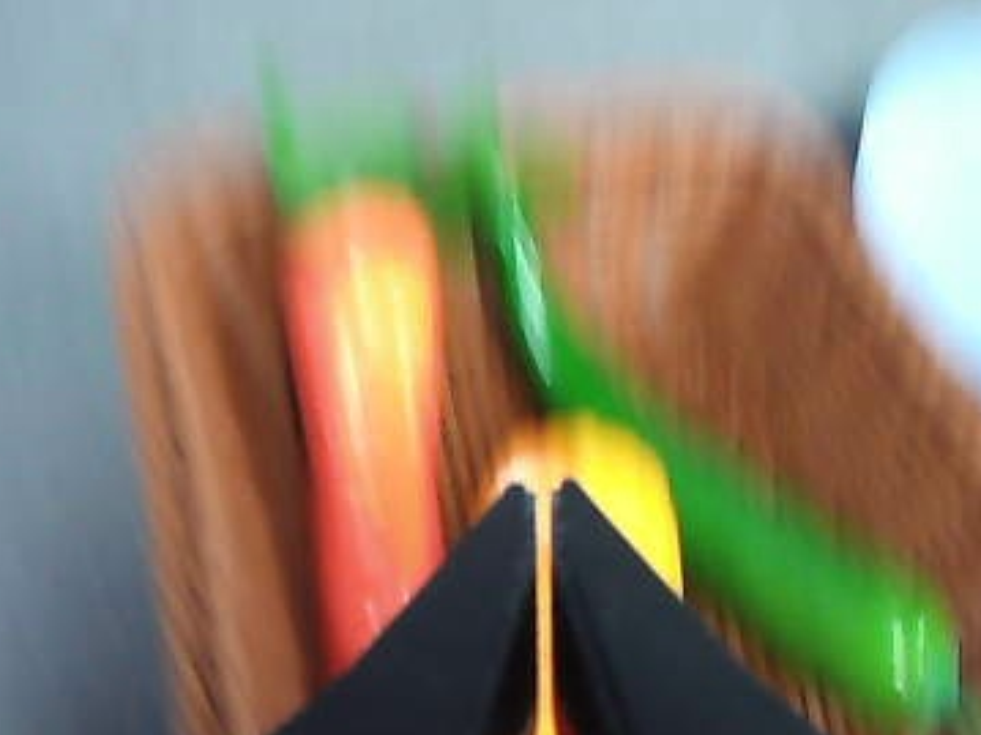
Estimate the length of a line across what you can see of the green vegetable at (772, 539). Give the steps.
Actual span: about 16.5 cm
Edge pixels: (472, 218), (945, 723)
Span in the image = sqrt((945 - 472)^2 + (723 - 218)^2) = 692 px
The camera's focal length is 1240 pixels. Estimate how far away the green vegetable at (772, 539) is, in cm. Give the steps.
Distance from the camera = focal length * actual span / span in the image = 1240 * 16.5 / 692 = 29.6 cm
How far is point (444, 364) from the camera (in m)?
0.342
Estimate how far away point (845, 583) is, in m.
0.280
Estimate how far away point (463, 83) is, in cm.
44.4
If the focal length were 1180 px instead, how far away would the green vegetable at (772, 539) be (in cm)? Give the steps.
Distance from the camera = focal length * actual span / span in the image = 1180 * 16.5 / 692 = 28.1 cm
